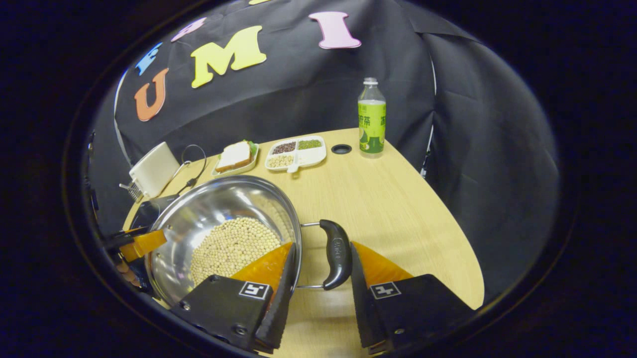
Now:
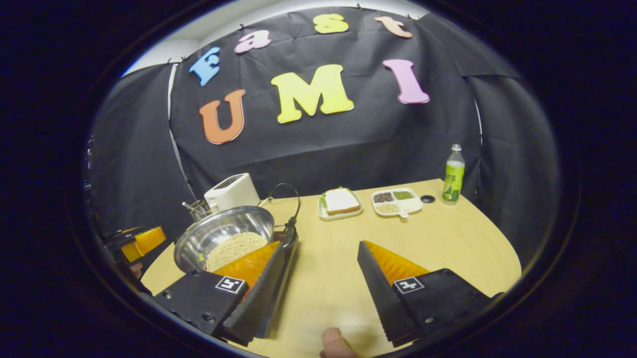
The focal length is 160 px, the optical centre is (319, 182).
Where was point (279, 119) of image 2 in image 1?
[193, 85]
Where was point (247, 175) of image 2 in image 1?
[163, 143]
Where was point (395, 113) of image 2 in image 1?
[313, 58]
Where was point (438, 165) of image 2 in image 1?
hidden
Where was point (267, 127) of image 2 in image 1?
[185, 94]
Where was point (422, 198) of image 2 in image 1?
[334, 148]
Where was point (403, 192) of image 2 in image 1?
[311, 141]
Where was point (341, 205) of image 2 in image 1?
[232, 160]
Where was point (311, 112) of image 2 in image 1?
[222, 72]
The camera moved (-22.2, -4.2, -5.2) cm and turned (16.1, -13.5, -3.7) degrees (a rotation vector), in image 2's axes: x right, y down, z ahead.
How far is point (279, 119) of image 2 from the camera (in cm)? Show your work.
Match in image 1: (193, 85)
Lens distortion: too large to triangulate
Depth ≈ 71.8 cm
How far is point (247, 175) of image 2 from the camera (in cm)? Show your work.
Match in image 1: (163, 143)
Lens distortion: too large to triangulate
Depth ≈ 65.6 cm
